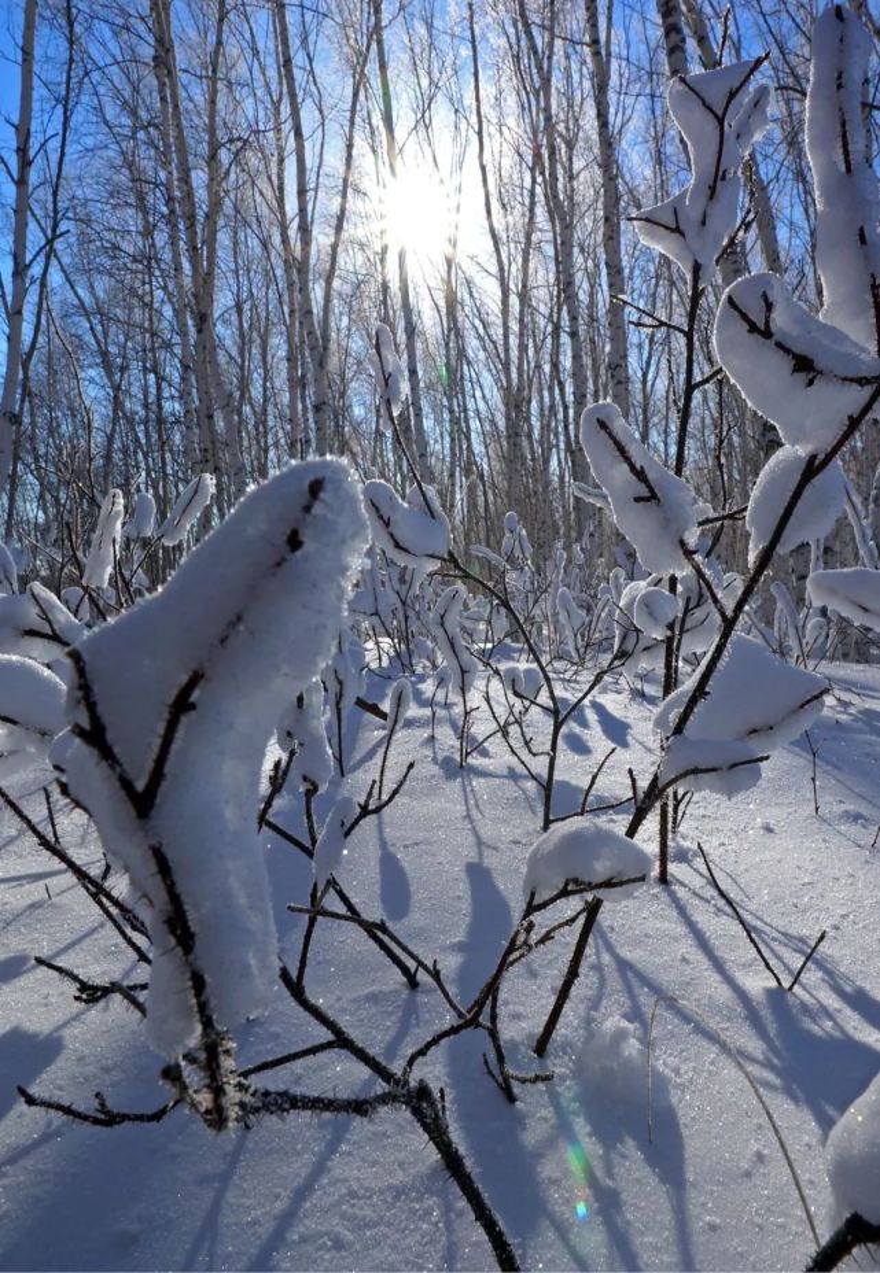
measured depth of the snow clump on branch at (209, 735): 33.1 cm
depth at the spot at pixel (168, 838): 32.6 cm
the spot at pixel (172, 959) depth from viewpoint: 33.6 cm
